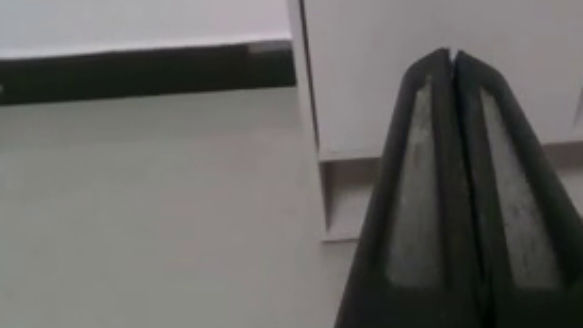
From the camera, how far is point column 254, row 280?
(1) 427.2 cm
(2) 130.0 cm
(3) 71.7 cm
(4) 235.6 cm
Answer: (3)
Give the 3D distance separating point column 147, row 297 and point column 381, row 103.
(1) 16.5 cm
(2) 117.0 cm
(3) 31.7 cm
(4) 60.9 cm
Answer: (3)
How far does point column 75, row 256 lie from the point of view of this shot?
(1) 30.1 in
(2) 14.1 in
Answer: (1)
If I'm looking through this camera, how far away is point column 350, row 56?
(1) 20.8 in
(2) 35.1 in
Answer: (1)
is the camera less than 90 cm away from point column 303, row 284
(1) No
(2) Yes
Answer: (2)
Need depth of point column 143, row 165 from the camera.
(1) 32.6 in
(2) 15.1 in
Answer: (1)
